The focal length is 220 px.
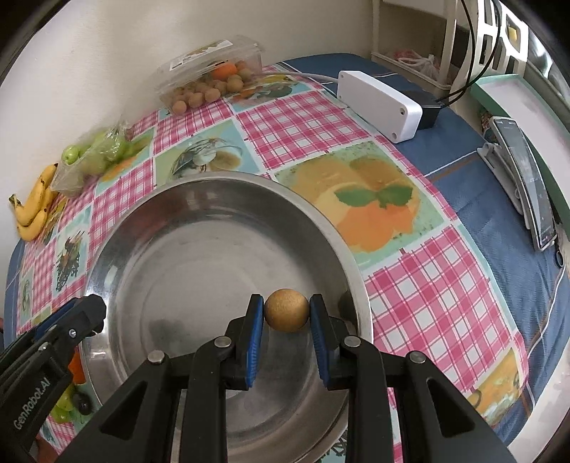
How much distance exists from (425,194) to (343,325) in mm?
148

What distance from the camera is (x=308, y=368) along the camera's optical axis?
122 millimetres

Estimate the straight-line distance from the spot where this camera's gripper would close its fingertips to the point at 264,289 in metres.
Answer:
0.026

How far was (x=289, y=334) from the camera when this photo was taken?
0.440 feet

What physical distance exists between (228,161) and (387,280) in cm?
18.6

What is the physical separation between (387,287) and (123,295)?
223 mm

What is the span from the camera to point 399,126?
177mm

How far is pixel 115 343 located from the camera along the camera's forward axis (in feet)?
0.454

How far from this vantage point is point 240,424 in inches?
4.31

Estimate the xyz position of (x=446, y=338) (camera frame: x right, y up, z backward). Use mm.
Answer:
(116, -66, -113)

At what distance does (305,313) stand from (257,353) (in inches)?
1.52

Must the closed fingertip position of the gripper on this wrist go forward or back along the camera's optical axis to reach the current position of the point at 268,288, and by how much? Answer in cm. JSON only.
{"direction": "forward", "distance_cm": 2.0}

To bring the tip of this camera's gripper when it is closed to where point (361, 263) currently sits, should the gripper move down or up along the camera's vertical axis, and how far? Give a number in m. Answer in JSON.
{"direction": "up", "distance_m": 0.023}

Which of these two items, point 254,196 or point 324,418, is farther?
point 254,196

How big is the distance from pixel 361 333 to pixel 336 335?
0.95 inches

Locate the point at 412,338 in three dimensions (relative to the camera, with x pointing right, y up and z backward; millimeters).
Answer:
(87, -63, -119)

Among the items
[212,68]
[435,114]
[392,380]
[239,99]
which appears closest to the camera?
[392,380]

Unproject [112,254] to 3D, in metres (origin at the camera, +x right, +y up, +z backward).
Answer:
(-0.158, -0.009, -0.156)

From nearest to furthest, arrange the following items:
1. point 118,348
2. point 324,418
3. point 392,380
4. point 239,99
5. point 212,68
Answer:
point 392,380 → point 324,418 → point 118,348 → point 212,68 → point 239,99

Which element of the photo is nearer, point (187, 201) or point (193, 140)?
point (187, 201)

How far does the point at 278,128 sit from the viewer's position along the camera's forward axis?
222 millimetres

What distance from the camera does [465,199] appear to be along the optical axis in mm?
156

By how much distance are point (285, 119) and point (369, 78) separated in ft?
0.383

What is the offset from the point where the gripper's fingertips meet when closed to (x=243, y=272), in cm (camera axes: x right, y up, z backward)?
(-3.1, 1.6, -2.8)

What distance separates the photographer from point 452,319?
0.117 metres

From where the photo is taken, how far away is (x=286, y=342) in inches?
5.21

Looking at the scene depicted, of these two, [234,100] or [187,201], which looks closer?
[187,201]
